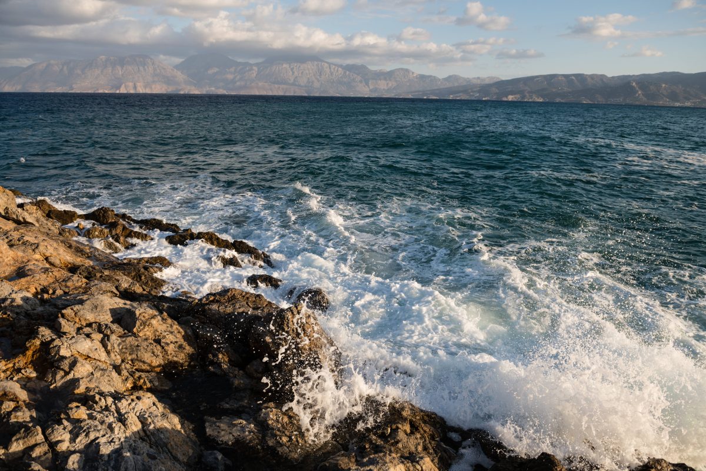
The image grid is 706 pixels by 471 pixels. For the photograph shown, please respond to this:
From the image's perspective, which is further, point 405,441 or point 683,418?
point 683,418

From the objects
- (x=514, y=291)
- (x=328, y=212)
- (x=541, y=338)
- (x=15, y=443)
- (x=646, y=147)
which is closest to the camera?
(x=15, y=443)

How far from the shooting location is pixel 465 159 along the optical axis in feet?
107

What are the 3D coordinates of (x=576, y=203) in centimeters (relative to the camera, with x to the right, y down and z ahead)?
(1184, -170, 2088)

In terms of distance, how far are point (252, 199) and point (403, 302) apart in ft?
43.0

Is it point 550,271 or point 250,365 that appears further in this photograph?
point 550,271

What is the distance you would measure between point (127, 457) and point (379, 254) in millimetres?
11238

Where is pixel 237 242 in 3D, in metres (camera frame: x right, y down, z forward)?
(-4.36, 0.26, 14.95)

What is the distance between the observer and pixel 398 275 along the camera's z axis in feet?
45.2

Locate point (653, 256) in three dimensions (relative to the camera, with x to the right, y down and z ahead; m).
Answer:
(11.35, 0.81, 14.92)

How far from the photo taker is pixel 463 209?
66.5ft

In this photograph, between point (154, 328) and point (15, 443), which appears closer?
point (15, 443)

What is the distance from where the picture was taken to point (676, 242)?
53.0 ft

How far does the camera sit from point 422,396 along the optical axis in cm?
809

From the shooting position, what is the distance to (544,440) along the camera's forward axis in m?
7.24

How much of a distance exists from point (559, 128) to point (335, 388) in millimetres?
60149

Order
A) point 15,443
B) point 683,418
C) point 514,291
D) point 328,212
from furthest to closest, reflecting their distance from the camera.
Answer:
1. point 328,212
2. point 514,291
3. point 683,418
4. point 15,443

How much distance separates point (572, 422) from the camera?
7504 millimetres

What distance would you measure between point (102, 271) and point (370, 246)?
927 centimetres

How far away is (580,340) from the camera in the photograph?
10281 mm

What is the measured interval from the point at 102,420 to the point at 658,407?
1017 centimetres

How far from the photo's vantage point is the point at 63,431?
5.12 metres

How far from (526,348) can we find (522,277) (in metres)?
3.74
